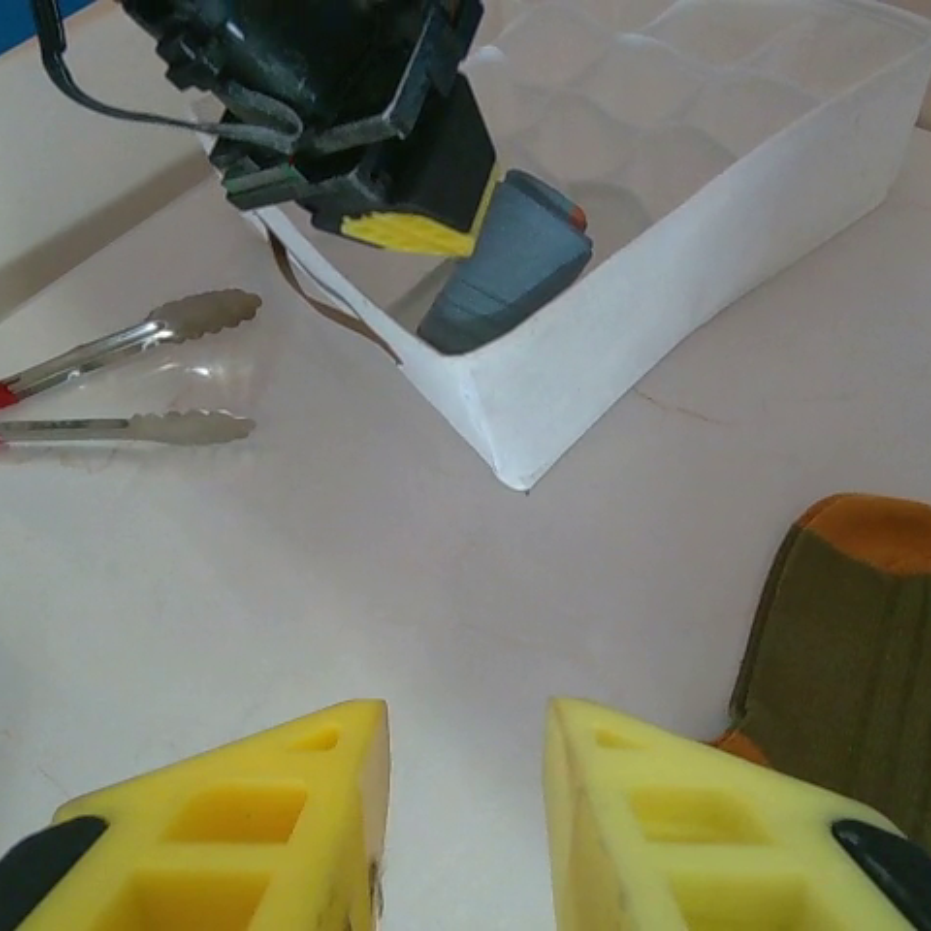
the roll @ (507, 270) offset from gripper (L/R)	0.7 in right.
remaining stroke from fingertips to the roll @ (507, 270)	10.8 in.
